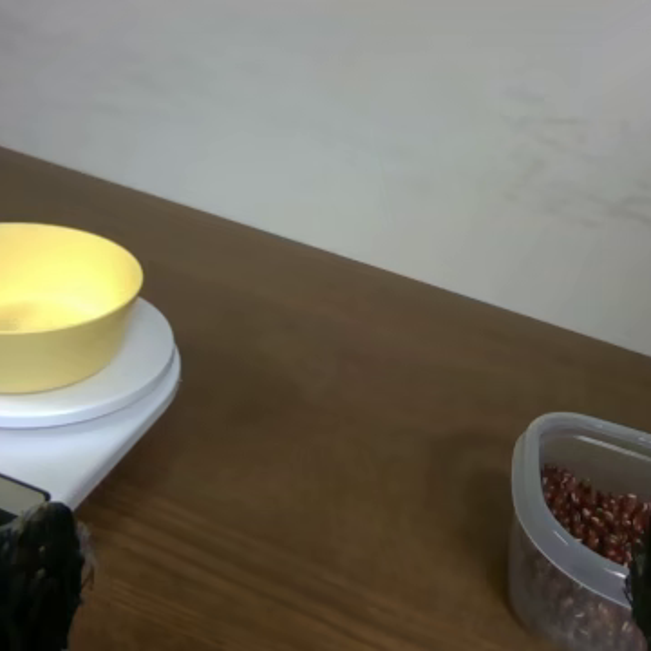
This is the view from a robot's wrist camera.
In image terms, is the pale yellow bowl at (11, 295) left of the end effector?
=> Yes.
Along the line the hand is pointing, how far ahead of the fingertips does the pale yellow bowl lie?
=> Close to 25.3 cm.
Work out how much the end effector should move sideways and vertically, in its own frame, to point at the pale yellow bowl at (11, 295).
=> Shift 21.4 cm to the left and 5.8 cm down.
